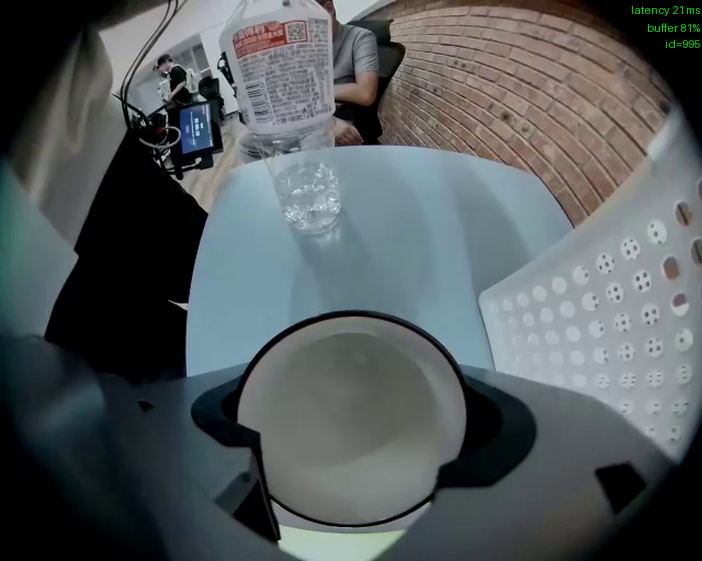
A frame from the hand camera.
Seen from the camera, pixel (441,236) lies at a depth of 18.5 cm.
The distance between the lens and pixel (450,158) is 24.2 cm.
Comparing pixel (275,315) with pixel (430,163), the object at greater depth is pixel (430,163).
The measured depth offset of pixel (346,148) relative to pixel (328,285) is 7.2 cm.
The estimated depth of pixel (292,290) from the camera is 16.0 cm.
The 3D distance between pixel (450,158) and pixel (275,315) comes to 37.5 cm.
